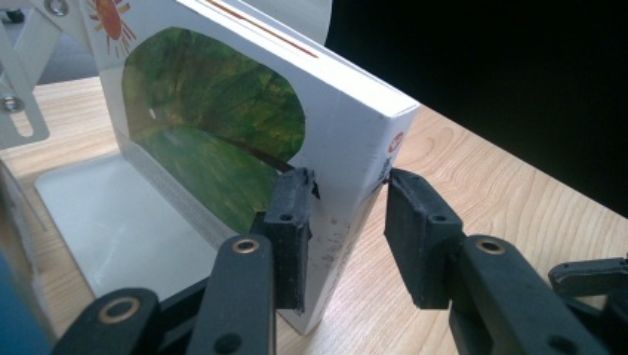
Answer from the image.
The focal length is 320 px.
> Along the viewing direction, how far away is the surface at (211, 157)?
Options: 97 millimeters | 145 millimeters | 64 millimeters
145 millimeters
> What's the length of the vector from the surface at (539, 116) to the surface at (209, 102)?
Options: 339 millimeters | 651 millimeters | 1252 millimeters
651 millimeters
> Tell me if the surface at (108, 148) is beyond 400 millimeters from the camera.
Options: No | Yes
No
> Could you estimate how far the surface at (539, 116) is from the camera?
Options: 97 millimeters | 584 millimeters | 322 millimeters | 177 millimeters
584 millimeters
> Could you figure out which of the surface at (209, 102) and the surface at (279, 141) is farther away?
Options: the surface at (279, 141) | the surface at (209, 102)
the surface at (209, 102)
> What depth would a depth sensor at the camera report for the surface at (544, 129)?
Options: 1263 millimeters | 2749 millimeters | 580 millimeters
580 millimeters
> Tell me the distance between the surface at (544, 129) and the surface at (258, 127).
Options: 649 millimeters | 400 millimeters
649 millimeters
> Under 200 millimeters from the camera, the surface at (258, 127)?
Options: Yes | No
Yes
